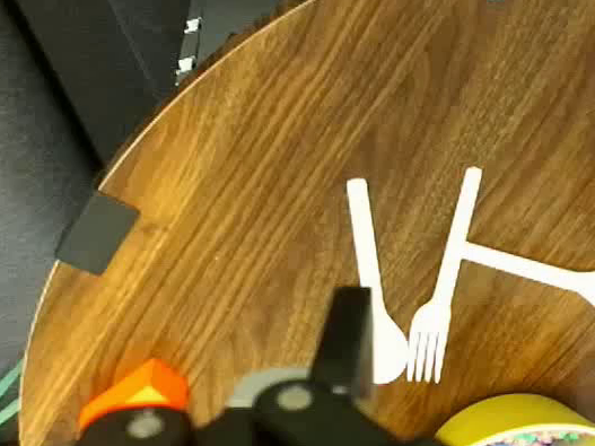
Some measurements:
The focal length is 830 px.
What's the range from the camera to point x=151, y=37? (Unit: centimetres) 145.1cm
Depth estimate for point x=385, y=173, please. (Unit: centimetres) 48.0cm
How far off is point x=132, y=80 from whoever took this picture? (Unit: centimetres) 148.4cm
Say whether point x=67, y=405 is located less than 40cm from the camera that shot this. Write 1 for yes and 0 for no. 0
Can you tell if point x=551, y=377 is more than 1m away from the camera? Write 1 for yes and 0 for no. 0
